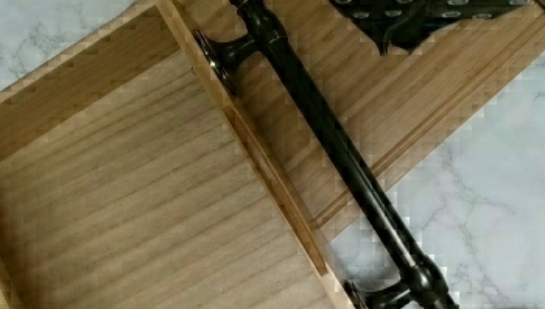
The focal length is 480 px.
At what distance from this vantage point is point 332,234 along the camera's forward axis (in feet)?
1.413

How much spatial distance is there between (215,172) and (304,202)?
0.277 feet

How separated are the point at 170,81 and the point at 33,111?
116mm

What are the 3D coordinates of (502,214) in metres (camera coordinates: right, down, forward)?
(0.203, 0.053, 0.418)

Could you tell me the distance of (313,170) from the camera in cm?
43.1

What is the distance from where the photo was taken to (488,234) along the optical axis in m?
0.418

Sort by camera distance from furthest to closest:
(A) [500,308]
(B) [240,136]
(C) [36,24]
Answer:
(C) [36,24]
(A) [500,308]
(B) [240,136]

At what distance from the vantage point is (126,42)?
15.71 inches

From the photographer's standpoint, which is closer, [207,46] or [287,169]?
[207,46]

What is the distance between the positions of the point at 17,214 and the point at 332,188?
29.2cm

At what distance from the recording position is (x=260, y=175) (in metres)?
0.348

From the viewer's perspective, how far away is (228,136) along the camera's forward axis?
43.9cm

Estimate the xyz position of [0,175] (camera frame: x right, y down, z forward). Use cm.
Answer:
(-25.5, 1.9, 46.8)

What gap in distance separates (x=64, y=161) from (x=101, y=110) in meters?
0.059

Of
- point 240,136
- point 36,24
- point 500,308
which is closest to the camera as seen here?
point 240,136

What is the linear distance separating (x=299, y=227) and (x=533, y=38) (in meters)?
0.271

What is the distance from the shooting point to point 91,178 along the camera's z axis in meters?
0.455

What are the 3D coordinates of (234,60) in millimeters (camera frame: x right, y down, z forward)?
(-31, -76, 385)

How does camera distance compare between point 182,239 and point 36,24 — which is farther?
point 36,24

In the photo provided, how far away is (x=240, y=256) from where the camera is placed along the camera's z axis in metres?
0.428

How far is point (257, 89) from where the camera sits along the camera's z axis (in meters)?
0.446

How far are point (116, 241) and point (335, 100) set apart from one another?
0.773ft
